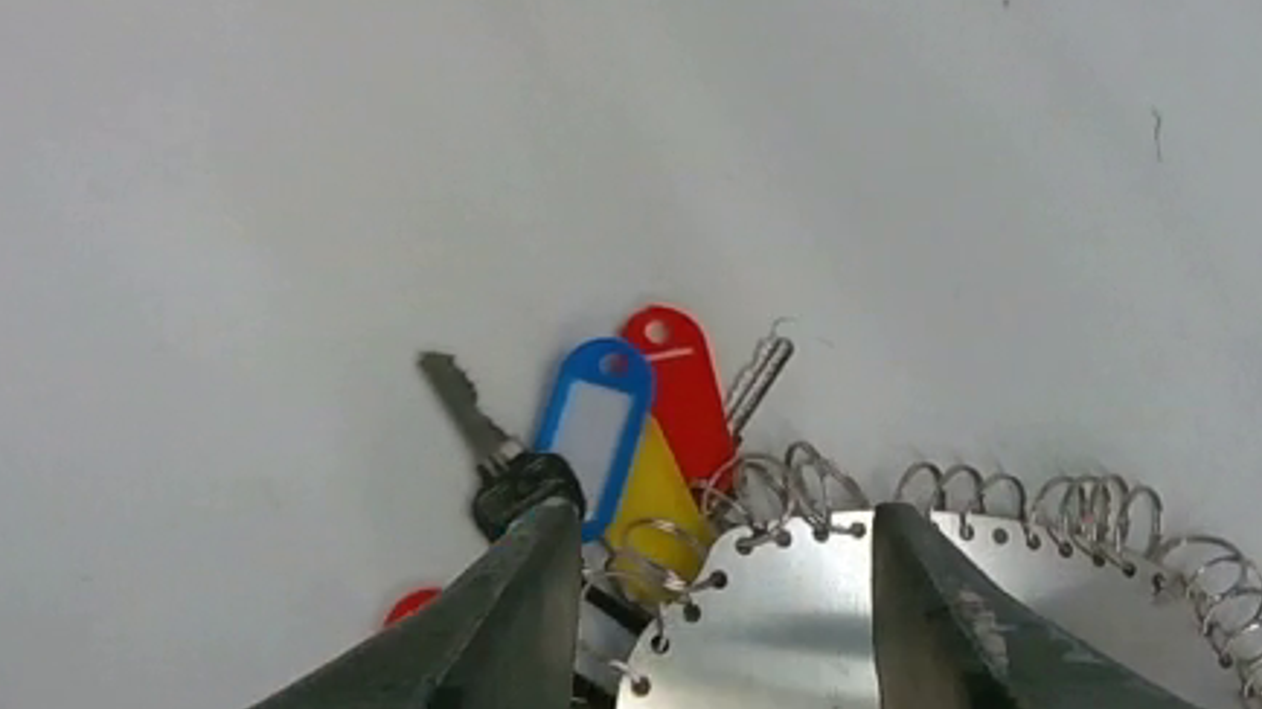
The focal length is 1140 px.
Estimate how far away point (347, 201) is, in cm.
25.8
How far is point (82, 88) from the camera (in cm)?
24.8
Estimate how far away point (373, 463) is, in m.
0.247
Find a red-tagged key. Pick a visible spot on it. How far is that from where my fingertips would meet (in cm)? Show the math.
Where the fingertips would meet: at (720, 528), depth ≈ 14.9 cm
Red-tagged key: at (693, 414), depth ≈ 26.5 cm
Forward = object depth - fingertip depth = 26.5 - 14.9 = 11.6 cm
Right of the fingertips ≈ -0.8 cm
Down from the fingertips ≈ -1.2 cm
Total distance = sqrt(forward^2 + right^2 + down^2) = sqrt(11.6^2 + (-0.8)^2 + (-1.2)^2) = 11.7 cm
